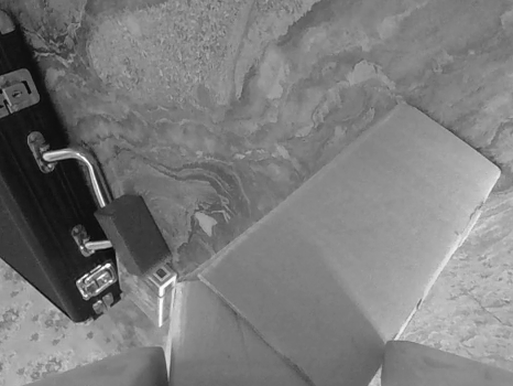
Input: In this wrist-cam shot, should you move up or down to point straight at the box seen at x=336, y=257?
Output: Up.
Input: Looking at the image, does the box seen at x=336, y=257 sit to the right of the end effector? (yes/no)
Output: Yes.
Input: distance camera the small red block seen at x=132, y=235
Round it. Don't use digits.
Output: Thirty-three centimetres.
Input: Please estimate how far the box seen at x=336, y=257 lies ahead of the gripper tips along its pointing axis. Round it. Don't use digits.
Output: Two centimetres.
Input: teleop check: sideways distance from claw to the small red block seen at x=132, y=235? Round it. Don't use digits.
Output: Eleven centimetres to the left.
